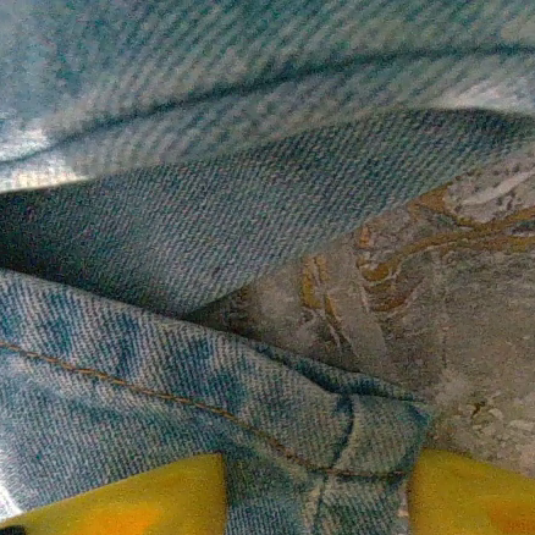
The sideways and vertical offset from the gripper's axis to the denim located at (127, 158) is 3.0 cm left and 5.9 cm up.
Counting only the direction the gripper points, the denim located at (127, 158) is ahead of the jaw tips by 0.8 cm.
